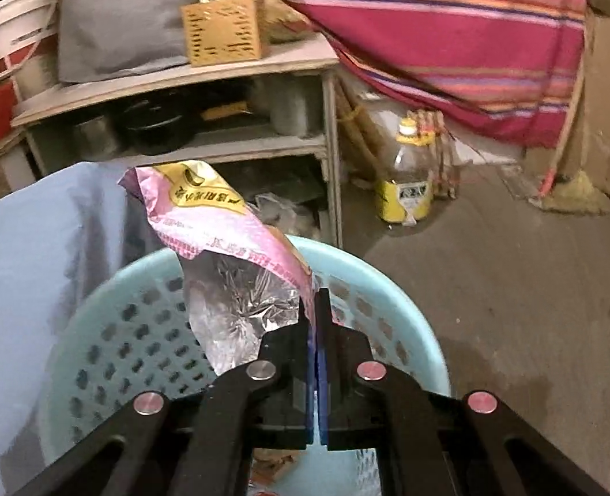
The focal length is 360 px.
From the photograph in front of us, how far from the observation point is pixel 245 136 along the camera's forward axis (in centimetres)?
79.7

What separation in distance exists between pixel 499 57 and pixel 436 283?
0.750 metres

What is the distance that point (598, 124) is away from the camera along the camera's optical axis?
38.16 inches

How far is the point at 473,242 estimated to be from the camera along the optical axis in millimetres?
1012

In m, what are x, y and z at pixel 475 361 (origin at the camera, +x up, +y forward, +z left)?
(-0.272, 0.732, -0.391)

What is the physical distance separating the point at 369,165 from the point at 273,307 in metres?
0.968

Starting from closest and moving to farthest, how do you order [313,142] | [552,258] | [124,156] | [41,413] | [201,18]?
1. [41,413]
2. [201,18]
3. [313,142]
4. [124,156]
5. [552,258]

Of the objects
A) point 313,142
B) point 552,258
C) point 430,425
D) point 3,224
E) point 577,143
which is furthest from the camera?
point 577,143

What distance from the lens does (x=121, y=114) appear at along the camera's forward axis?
2.543 ft

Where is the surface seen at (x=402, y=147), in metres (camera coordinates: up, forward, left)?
(0.272, 0.922, -0.266)

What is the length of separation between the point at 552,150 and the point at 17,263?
1593 millimetres

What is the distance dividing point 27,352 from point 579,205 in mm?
1484

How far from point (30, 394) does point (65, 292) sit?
0.108 m

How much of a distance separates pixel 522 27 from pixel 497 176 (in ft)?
2.009

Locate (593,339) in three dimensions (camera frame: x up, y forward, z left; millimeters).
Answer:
(-265, 691, -756)

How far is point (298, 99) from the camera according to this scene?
2.293 ft

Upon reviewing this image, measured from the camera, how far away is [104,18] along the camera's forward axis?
0.581 m

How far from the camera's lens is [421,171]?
95.2 cm

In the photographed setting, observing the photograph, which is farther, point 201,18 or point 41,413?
point 201,18

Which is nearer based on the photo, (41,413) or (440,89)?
(41,413)

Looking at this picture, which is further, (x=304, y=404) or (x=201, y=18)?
(x=201, y=18)

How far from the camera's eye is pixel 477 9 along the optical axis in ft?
2.613

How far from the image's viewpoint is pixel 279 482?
32.2 centimetres
